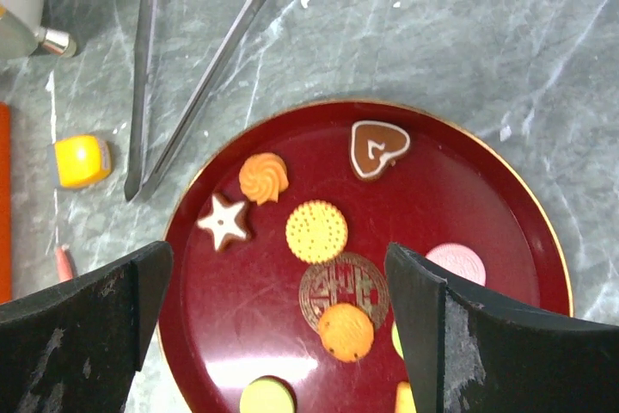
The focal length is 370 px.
**With y growing downward, would a filter keeping objects whose y is smaller than the y of the heart keep the white star?**
No

**When the wrist drifts right in the image from above the orange swirl, is it going toward or away from the heart?**
Toward

**If I tell a helper to swap the orange swirl with the heart, in which direction would they carry the orange swirl across the image, right or left?**
Right

**Scanning this photo from bottom to top, which do you reach first, the heart or the white star?**
The white star

